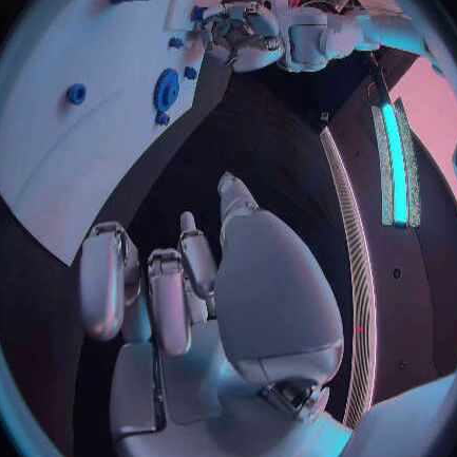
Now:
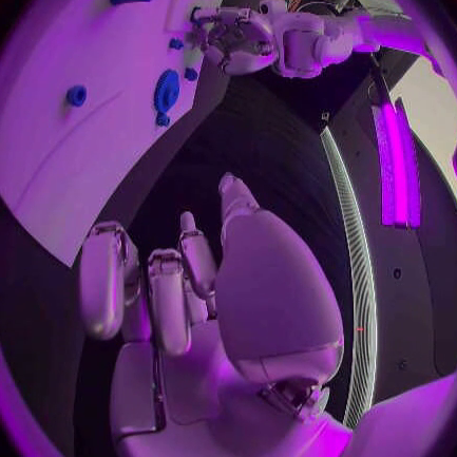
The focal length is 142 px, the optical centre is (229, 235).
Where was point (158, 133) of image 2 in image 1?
[158, 132]
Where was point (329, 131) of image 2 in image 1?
[329, 131]
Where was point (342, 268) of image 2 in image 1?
[342, 269]
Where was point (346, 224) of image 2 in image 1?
[346, 225]
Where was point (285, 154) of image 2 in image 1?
[285, 154]
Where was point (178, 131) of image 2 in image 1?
[178, 130]
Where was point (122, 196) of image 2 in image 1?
[122, 196]
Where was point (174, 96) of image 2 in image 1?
[174, 95]
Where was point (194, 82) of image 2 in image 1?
[194, 81]
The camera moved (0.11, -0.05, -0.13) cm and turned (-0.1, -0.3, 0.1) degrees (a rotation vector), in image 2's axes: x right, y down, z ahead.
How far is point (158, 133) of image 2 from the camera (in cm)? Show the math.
Same point in image 1: (158, 132)
Lens distortion: too large to triangulate
Estimated depth ~ 23.4 cm
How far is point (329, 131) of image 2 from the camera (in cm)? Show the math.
Same point in image 1: (329, 131)
Lens distortion: too large to triangulate
Estimated depth ~ 174.7 cm
